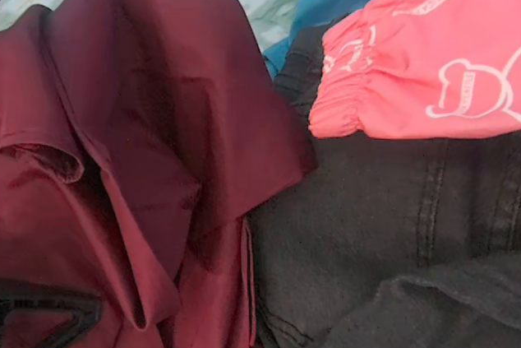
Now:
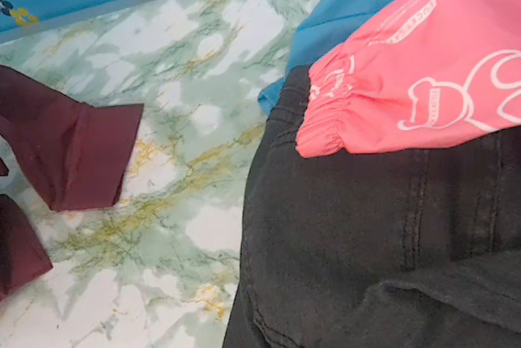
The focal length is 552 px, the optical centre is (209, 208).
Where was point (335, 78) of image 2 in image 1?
[353, 50]
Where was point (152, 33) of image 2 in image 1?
out of view
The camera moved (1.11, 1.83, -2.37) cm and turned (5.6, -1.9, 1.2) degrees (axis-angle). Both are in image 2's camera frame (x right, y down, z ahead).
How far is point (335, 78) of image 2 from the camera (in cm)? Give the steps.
In image 1: (353, 50)
Lens distortion: small, but non-square pixels can throw off triangulation
Estimated depth ~ 30.3 cm
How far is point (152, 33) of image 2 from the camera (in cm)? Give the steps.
In image 1: out of view, so can't triangulate
Estimated depth ~ 54.7 cm
